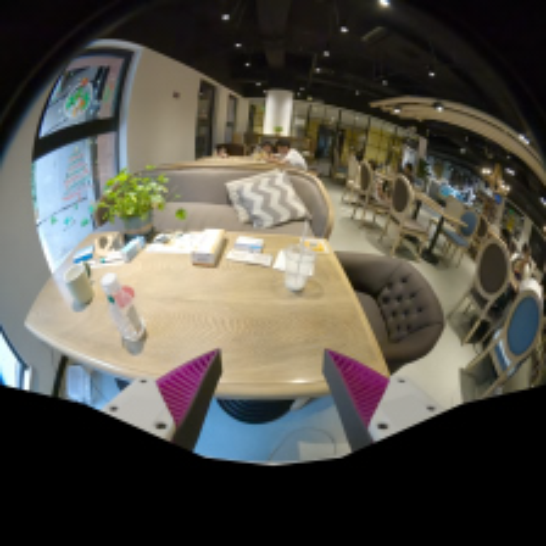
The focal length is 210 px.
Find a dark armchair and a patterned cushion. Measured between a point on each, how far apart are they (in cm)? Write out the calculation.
Dark armchair: at (403, 305), depth ≈ 81.3 cm
Patterned cushion: at (264, 201), depth ≈ 138.2 cm
Gap across the image ≈ 89.5 cm
Depth gap = 138.2 - 81.3 = 56.9 cm
Total distance = sqrt(gap across the image^2 + depth gap^2) = sqrt(89.5^2 + 56.9^2) = 106.1 cm
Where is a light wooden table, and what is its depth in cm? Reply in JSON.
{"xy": [232, 318], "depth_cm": 49.2}
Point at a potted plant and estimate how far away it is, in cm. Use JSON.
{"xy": [127, 201], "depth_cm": 60.5}
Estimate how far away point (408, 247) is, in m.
2.707
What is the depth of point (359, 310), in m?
0.552
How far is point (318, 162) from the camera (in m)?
5.621
